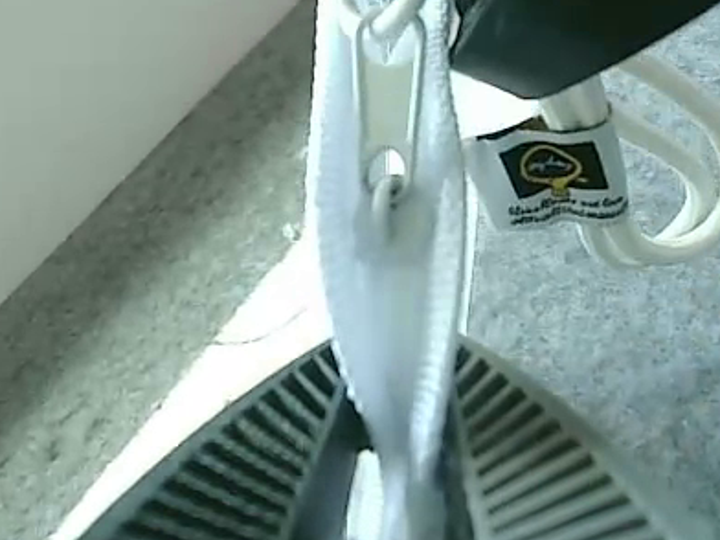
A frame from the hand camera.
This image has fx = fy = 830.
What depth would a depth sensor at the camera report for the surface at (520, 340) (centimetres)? 31.5
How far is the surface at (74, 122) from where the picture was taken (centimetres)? 50.4
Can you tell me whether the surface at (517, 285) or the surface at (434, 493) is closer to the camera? surface at (434, 493)
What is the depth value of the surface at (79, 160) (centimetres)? 51.3
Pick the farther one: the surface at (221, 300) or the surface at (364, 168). surface at (221, 300)
